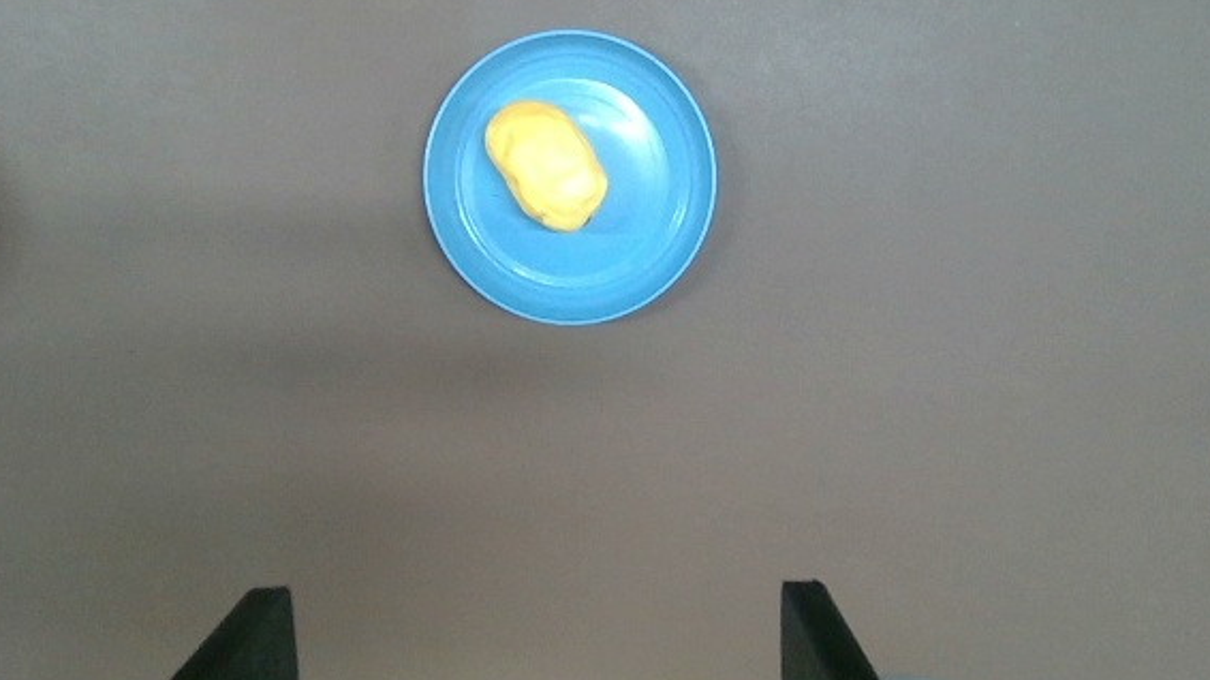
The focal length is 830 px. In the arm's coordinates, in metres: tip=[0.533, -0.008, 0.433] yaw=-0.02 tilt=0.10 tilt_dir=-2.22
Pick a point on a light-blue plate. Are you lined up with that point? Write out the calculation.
Light-blue plate: pixel (599, 272)
Where the gripper would land: (605, 265)
Offset right in the picture ≈ -0.005 m
Offset up in the picture ≈ -0.004 m
Picture right, in the arm's axes = (cos(yaw), sin(yaw)) = (cos(-0.02), sin(-0.02)) = (1.000, -0.020)
Picture up, in the arm's axes = (-sin(yaw), cos(yaw)) = (0.020, 1.000)
Move = offset right × picture right + offset up × picture up = -0.005 × (1.000, -0.020) + (-0.004) × (0.020, 1.000) = (-0.005, -0.004) m
Target = tip + move = (0.533, -0.008) + (-0.005, -0.004) = (0.528, -0.012) m
Length of the move = √((-0.005)² + (-0.004)²) = 0.006 m
Lined up (within 0.02 m)? 0.006 < 0.02, so yes
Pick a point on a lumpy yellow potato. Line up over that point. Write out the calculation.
Lumpy yellow potato: pixel (548, 163)
Where the gripper would land: (605, 265)
Offset right in the picture ≈ -0.034 m
Offset up in the picture ≈ 0.072 m
Picture right, in the arm's axes = (cos(yaw), sin(yaw)) = (cos(-0.02), sin(-0.02)) = (1.000, -0.020)
Picture up, in the arm's axes = (-sin(yaw), cos(yaw)) = (0.020, 1.000)
Move = offset right × picture right + offset up × picture up = -0.034 × (1.000, -0.020) + 0.072 × (0.020, 1.000) = (-0.033, 0.073) m
Target = tip + move = (0.533, -0.008) + (-0.033, 0.073) = (0.500, 0.065) m
Length of the move = √((-0.033)² + 0.073²) = 0.080 m
Lined up to begin with (within 0.02 m)? 0.080 ≥ 0.02, so no
